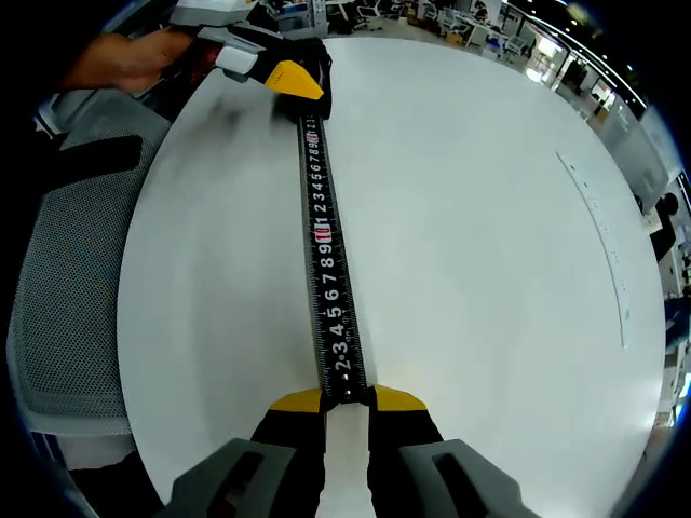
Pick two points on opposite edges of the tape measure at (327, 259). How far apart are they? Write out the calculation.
True size ≈ 2.2 cm
Opposite edges: (307, 263), (345, 257)
Size in pixels = √((345 − 307)² + (263 − 257)²) = 38 px
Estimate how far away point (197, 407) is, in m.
0.12
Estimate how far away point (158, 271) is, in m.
0.15
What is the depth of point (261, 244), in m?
0.15
